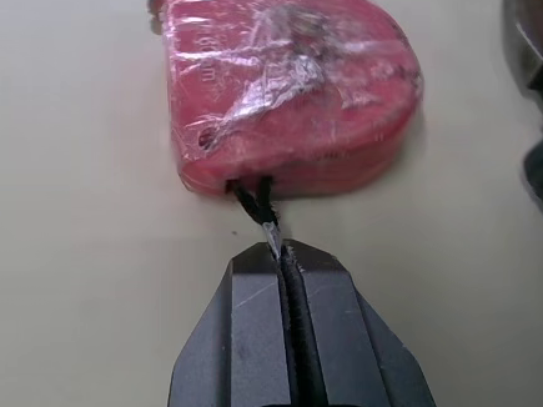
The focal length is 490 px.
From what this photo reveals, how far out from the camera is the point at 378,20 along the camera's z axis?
5.05 inches

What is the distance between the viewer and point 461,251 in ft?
0.334

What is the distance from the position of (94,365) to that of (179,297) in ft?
0.063

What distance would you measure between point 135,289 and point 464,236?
68 mm

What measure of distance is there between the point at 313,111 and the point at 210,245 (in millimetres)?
34

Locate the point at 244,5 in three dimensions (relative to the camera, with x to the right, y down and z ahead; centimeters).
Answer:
(-0.7, -5.1, 12.8)

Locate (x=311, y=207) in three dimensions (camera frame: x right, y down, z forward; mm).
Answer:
(8, 1, 105)

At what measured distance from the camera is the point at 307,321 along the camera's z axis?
72mm

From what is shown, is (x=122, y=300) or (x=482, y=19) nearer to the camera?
(x=122, y=300)

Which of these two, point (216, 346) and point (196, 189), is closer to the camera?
point (216, 346)

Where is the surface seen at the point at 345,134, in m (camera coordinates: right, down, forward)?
(0.015, -0.014, 0.100)

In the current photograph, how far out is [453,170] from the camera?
0.113 metres

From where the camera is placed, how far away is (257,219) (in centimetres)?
10.3

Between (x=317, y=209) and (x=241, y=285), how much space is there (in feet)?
0.094

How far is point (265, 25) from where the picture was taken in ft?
0.403

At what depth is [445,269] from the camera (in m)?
0.099

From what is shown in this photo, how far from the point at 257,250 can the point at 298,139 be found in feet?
0.078

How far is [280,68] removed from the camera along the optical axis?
0.114 meters

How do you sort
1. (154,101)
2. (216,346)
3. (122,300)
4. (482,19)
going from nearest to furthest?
1. (216,346)
2. (122,300)
3. (154,101)
4. (482,19)

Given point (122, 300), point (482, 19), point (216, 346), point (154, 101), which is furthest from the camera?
point (482, 19)

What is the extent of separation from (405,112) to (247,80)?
0.035 meters

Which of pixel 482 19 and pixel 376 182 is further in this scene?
pixel 482 19

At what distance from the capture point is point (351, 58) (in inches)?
4.59
